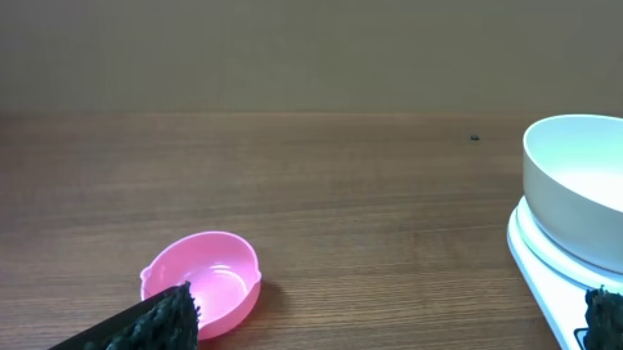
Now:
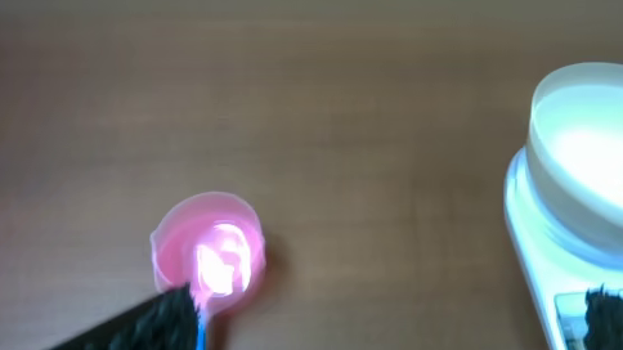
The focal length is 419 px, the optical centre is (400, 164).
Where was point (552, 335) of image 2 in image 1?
out of view
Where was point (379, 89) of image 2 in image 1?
[380, 163]
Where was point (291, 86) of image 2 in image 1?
[296, 161]
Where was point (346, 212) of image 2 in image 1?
[347, 261]
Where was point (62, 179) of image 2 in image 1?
[59, 231]
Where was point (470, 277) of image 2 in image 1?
[480, 320]
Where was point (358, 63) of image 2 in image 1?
[360, 144]
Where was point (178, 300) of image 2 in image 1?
on the gripper
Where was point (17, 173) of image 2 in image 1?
[15, 225]
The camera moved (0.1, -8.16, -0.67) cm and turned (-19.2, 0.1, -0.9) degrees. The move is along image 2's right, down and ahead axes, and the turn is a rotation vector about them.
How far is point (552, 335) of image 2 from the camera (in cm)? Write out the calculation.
Match in image 1: out of view, so can't triangulate
Depth: about 28.8 cm
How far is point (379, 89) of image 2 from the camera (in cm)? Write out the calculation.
Match in image 1: (380, 163)
Lens distortion: small
Corrected for the turn = (380, 163) rotated by (19.2, -0.1, 0.9) degrees = (379, 17)
Disparity in y = 17 - 89 = -72 px
Pixels from centre = 17 - 164 = -147 px
Depth = (focal length * move down - pixels from centre * move ahead) / disparity = (419 * (-8.16) - (-147) * (-0.67)) / (-72) = (-3419.04 - 98.49) / (-72) = -3517.53 / (-72) = 48.9 cm
